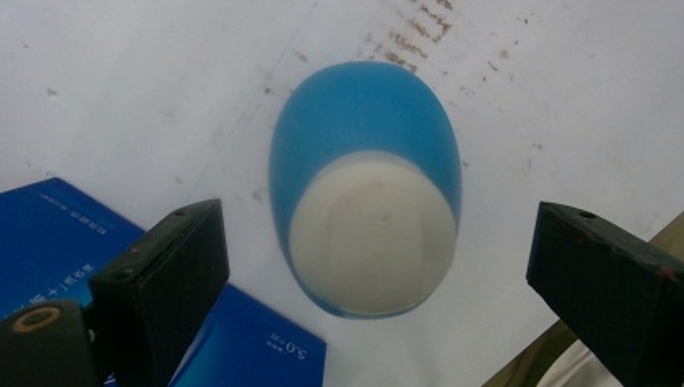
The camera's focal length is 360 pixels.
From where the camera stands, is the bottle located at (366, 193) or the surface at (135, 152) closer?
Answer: bottle located at (366, 193)
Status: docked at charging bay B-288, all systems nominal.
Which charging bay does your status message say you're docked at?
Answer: Bay B-288.
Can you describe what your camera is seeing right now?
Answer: Between my two black gripper fingers, a rounded blue object with a round white top stands on a scuffed white surface, with something dark blue with printed text at the lower left and a brownish-green object at the lower right.
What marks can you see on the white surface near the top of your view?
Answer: There are reddish-brown smudges and specks on it.
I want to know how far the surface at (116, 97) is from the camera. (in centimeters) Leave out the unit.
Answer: 24.6
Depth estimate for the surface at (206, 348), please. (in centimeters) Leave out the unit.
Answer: 22.7
